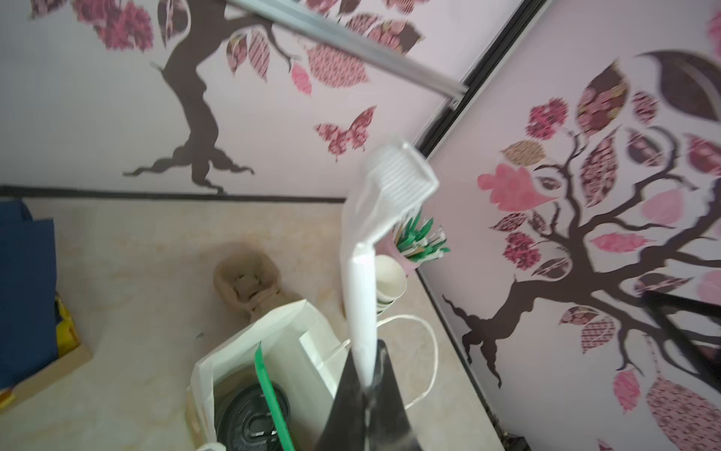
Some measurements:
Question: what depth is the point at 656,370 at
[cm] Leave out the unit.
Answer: 44.1

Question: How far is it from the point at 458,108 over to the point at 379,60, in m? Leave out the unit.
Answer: 0.316

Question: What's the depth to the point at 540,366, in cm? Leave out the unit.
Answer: 58.3

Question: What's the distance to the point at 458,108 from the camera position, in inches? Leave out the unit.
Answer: 28.8

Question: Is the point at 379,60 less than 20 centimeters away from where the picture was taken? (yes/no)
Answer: No

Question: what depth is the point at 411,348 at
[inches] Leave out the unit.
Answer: 24.5

